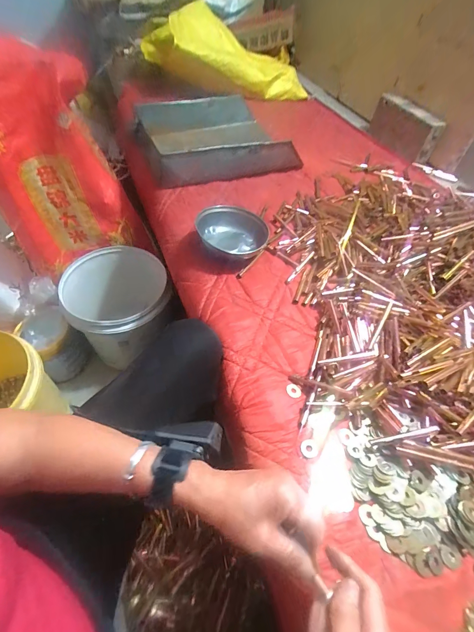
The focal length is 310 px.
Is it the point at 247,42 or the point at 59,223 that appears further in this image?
the point at 247,42

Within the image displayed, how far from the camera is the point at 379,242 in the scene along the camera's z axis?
24.82 inches

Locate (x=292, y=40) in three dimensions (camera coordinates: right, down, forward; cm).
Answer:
(22.6, -113.1, 125.5)

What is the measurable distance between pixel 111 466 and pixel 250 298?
0.34m

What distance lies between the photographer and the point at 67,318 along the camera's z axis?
2.487ft

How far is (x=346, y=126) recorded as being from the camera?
3.589 feet

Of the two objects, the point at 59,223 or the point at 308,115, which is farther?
the point at 308,115

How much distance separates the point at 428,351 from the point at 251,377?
0.27m

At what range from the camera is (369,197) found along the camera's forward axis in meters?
0.76

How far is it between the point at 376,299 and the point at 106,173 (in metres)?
0.73

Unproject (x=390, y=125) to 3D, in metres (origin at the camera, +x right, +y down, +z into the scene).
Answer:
(0.516, -0.641, 1.029)

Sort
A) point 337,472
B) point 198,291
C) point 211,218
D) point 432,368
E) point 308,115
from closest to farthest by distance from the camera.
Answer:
point 337,472
point 432,368
point 198,291
point 211,218
point 308,115

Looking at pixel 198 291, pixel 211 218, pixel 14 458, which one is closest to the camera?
pixel 14 458

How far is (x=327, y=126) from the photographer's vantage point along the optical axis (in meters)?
1.09

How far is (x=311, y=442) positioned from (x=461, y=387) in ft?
0.73

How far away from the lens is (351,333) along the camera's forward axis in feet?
1.59

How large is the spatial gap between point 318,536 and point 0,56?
0.87 meters

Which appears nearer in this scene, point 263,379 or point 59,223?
point 263,379

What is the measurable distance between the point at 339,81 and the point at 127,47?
91.3cm

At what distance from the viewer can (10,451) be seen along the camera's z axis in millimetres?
281

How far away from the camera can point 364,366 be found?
0.44m

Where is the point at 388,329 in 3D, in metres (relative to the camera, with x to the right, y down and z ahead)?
(0.233, 0.021, 0.471)

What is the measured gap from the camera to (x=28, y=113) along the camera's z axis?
2.072 ft
